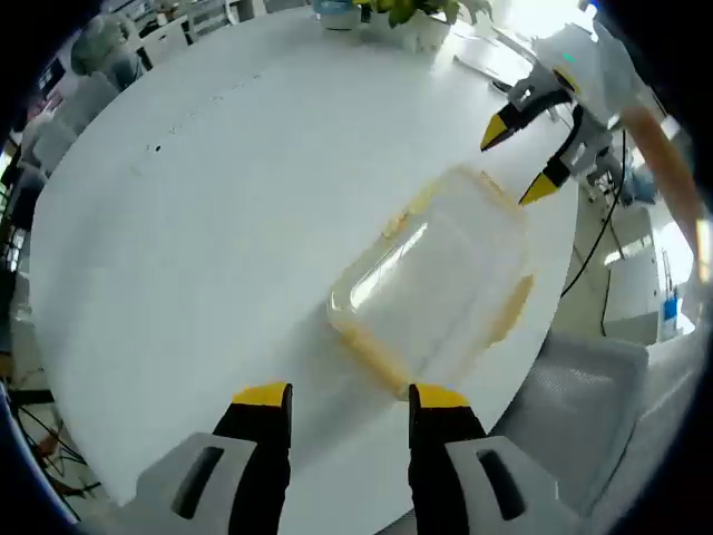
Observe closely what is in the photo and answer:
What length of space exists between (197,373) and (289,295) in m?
0.122

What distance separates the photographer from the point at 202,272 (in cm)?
19.9

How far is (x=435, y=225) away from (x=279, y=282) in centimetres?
17.0

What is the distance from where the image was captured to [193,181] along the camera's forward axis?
0.727 ft

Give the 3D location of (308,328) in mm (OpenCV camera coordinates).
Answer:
(-39, 46, 200)

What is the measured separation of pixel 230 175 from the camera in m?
0.228

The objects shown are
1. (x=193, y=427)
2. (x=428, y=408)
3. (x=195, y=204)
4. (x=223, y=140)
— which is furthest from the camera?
(x=223, y=140)

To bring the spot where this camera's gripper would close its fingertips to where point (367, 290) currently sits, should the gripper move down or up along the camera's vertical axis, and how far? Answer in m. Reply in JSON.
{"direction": "up", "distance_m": 0.037}

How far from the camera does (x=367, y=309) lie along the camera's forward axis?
0.692ft

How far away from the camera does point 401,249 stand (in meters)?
0.229

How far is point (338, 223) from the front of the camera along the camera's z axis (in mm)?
227

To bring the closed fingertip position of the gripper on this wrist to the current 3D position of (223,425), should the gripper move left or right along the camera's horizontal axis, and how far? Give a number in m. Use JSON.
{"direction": "left", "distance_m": 0.044}

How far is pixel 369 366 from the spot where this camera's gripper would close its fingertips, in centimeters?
8.1

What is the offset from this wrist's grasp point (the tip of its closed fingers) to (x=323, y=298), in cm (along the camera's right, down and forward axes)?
(-2.3, -3.0, 8.4)

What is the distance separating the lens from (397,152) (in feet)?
0.853

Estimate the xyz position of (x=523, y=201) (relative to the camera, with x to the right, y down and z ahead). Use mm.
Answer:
(172, -75, 184)

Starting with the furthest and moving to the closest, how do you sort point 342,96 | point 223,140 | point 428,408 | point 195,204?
point 342,96, point 223,140, point 195,204, point 428,408

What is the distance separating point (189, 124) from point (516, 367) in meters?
0.573

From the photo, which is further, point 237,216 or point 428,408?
point 237,216

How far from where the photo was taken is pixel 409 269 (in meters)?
0.225

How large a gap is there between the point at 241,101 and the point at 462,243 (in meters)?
0.380

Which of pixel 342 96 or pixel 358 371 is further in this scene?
pixel 342 96

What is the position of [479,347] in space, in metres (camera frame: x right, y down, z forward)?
(0.135, 0.076, 0.217)

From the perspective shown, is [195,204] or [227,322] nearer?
[227,322]

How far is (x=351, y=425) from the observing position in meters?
0.183

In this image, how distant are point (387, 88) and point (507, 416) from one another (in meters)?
0.522

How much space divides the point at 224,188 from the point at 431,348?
0.905 feet
